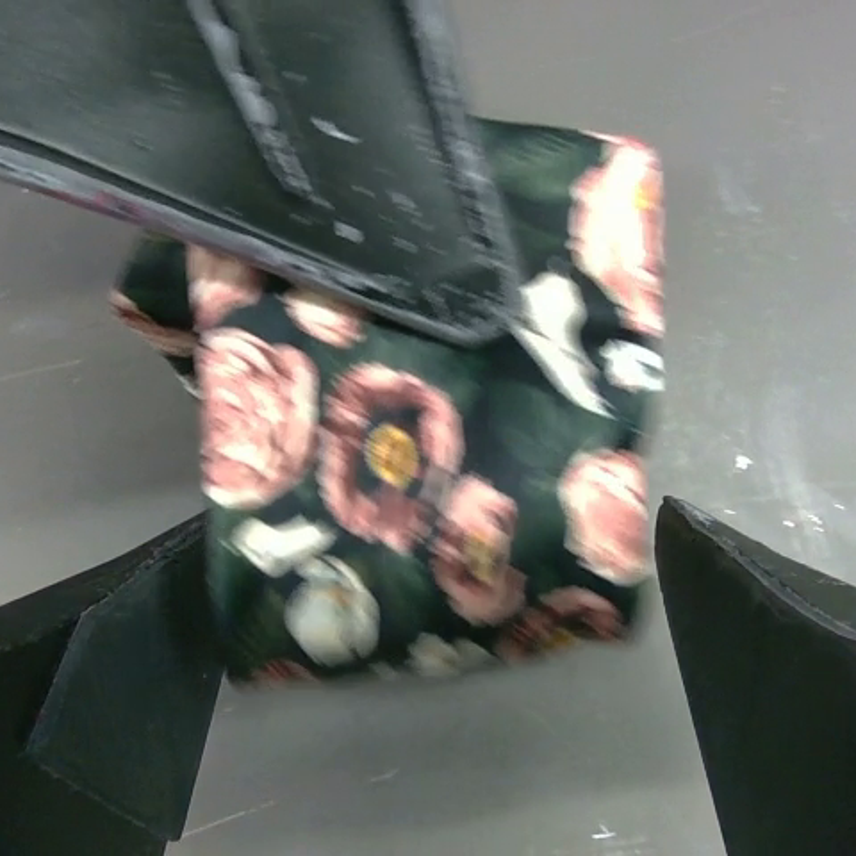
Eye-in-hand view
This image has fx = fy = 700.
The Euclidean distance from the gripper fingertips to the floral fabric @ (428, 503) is 5.7 centimetres.
